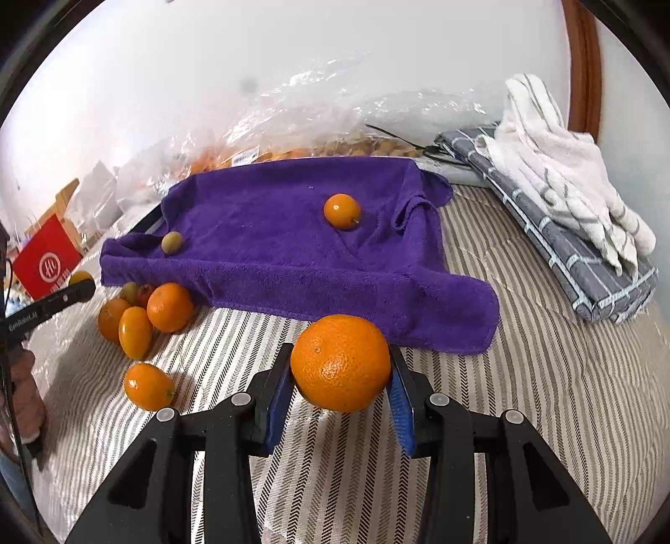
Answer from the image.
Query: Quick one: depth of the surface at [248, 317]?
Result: 7 inches
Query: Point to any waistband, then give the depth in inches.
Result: I don't see the waistband anywhere in the frame.
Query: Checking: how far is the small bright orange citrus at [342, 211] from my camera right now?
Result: 8 inches
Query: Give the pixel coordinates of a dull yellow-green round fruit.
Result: [172, 242]
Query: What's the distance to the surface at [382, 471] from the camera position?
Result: 4 inches
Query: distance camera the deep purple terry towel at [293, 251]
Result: 8 inches
